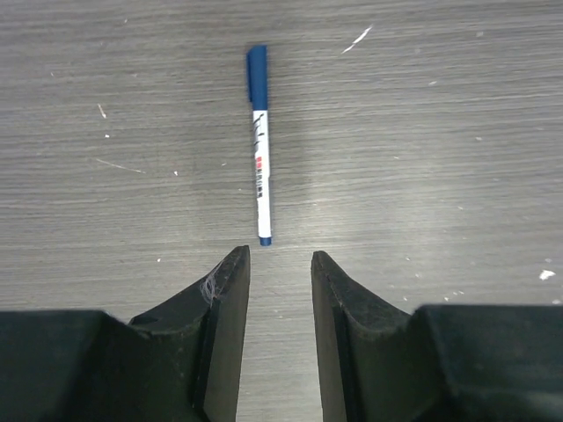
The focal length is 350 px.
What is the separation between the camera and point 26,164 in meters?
0.256

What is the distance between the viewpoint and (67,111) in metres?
0.246

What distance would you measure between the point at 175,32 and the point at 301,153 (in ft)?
0.391

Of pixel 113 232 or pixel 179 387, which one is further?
pixel 113 232

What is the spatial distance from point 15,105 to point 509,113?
0.356m

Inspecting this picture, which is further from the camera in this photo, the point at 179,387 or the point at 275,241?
the point at 275,241

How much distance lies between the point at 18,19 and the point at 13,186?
11.8 centimetres

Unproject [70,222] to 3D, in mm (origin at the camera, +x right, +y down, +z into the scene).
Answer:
(-166, 8, 268)

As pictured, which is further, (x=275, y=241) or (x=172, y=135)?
(x=275, y=241)

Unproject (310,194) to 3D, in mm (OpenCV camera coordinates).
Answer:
(21, -13, 262)

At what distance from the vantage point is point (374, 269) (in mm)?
278

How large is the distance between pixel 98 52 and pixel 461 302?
338mm

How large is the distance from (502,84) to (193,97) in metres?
0.219

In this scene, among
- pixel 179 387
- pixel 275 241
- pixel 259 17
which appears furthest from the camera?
pixel 275 241

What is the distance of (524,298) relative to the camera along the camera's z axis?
0.285 meters

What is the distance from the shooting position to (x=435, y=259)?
276mm

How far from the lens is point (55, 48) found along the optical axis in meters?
0.235

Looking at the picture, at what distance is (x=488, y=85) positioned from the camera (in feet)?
0.790

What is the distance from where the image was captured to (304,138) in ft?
0.822

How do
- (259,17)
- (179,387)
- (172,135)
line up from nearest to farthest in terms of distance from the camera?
(179,387), (259,17), (172,135)

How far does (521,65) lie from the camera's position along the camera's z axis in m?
0.237

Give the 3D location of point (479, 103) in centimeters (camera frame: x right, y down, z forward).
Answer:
(14.2, -7.8, 24.4)

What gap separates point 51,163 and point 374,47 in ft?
0.818
